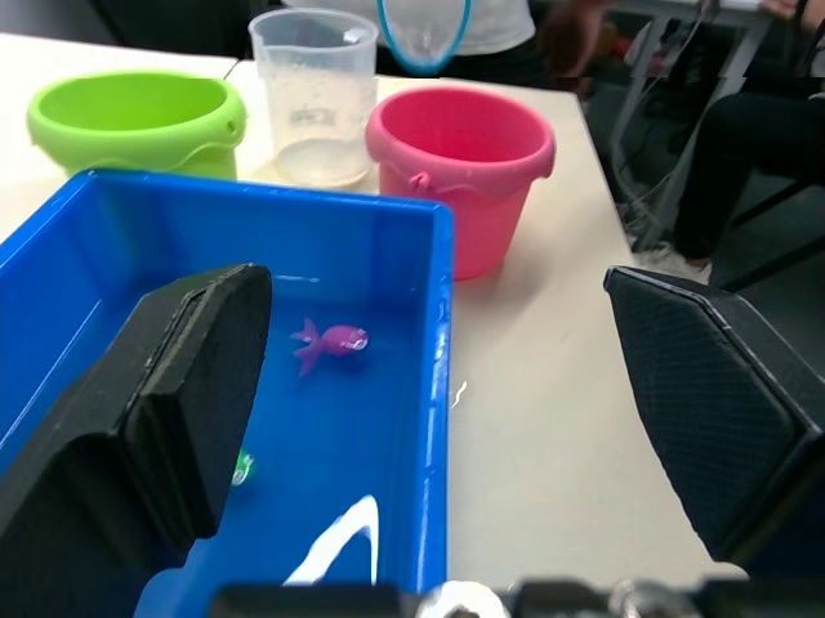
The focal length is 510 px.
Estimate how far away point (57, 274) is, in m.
0.23
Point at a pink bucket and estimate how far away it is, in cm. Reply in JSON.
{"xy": [468, 148], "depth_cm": 35.6}
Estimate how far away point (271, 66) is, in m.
0.35
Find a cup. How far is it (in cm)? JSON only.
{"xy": [313, 52], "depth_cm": 33.5}
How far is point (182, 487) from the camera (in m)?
0.06
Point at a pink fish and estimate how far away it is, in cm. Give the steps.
Location: (342, 340)
Edge pixels: (294, 352), (351, 326)
Apparent size = √((351 − 294)² + (352 − 326)²) = 63 px
True size ≈ 3.2 cm
Depth = focal length × true size / apparent size = 510 × 3.2 / 63 = 25.9 cm
